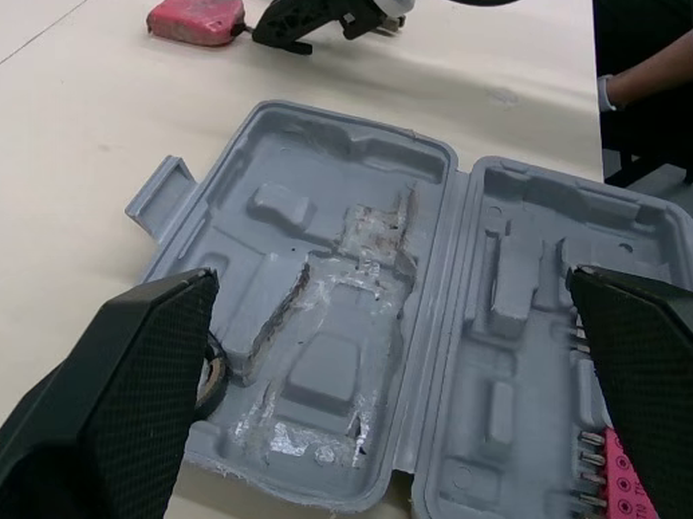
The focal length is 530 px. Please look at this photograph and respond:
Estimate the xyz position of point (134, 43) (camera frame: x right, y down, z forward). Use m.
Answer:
(-0.158, -0.161, 0.386)

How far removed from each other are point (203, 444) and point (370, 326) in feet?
0.28

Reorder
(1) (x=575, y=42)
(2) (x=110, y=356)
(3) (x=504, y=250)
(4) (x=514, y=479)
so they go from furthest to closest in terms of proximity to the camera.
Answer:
1. (1) (x=575, y=42)
2. (3) (x=504, y=250)
3. (4) (x=514, y=479)
4. (2) (x=110, y=356)

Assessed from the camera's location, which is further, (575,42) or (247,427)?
(575,42)

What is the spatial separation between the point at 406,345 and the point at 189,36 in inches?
11.15

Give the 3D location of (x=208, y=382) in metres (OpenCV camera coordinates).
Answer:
(-0.053, 0.047, 0.204)

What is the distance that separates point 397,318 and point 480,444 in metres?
0.06

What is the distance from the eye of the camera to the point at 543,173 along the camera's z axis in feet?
0.91

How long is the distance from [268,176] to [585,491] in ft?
0.69

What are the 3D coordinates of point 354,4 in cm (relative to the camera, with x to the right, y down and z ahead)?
(0.5, -16.3, 32.9)

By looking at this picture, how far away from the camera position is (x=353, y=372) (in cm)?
22.2

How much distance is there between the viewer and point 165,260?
233 millimetres

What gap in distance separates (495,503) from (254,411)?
3.82 inches

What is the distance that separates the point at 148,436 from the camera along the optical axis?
7.0 cm

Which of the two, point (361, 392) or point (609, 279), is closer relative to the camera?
point (609, 279)

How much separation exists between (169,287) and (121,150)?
0.26 m

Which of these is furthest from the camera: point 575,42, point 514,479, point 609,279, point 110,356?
point 575,42

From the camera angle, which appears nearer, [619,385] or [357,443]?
[619,385]

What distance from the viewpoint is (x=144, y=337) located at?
0.07 meters

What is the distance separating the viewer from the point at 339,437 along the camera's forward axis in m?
0.21

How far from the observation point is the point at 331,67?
14.74 inches

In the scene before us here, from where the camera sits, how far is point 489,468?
0.20 meters

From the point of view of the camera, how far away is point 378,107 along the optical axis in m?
0.35
